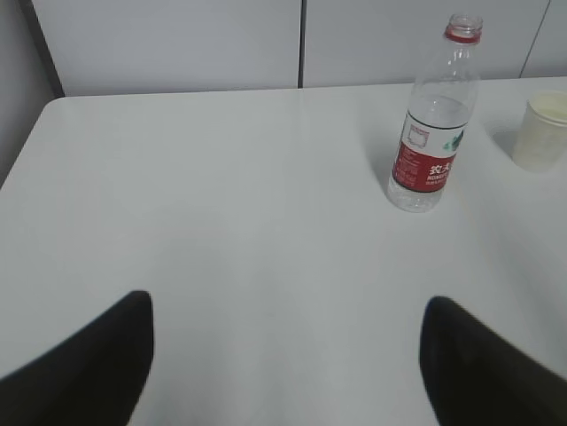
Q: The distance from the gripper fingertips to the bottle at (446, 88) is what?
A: Approximately 36.1 cm
